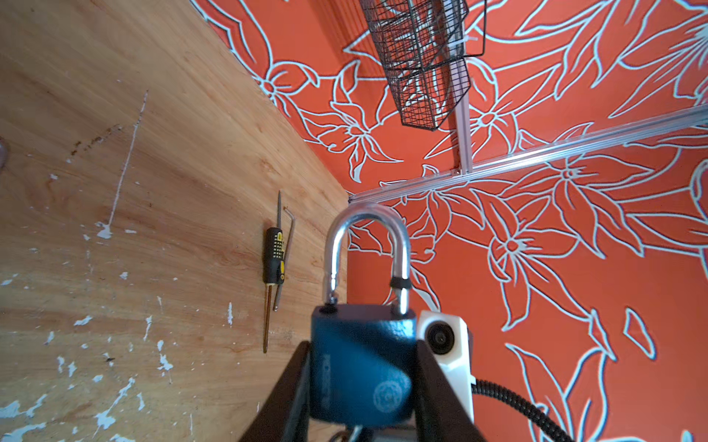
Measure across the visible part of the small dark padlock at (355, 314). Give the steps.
Real size ~ 3.6 cm
Endpoints: (312, 313), (415, 316)
Size in pixels = sqrt((415 - 312)**2 + (316 - 313)**2) = 103 px
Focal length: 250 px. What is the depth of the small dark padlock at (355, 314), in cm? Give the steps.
Depth = focal length * real size / size in pixels = 250 * 3.6 / 103 = 8.7 cm
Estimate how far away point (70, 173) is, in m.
0.232
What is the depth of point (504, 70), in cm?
51.9
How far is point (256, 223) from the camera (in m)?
0.439
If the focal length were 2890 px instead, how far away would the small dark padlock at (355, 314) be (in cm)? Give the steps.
Depth = focal length * real size / size in pixels = 2890 * 3.6 / 103 = 101.0 cm
